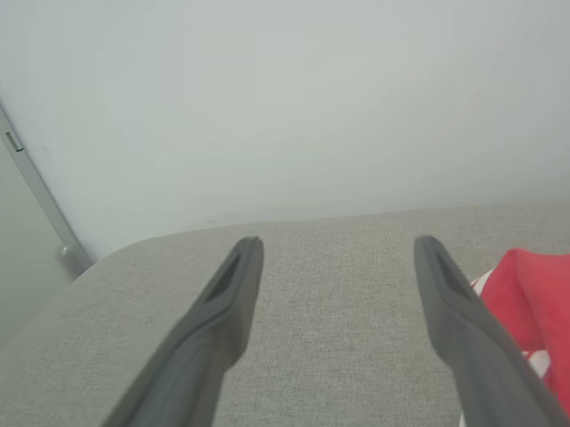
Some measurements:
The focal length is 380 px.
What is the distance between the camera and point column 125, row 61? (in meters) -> Roughly 0.630 m from the viewpoint.
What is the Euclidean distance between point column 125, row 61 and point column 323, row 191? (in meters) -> 0.363 m
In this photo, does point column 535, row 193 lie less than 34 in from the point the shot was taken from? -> Yes.
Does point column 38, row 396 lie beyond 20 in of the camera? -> No.
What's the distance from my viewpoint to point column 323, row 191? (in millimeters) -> That's 658 mm.
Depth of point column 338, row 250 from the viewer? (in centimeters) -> It's roughly 38.3 cm from the lens.
